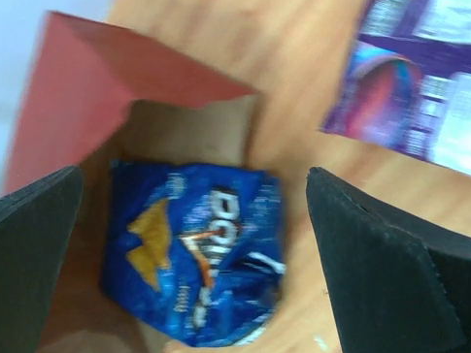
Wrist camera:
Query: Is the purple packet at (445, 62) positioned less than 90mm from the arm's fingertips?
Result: Nope.
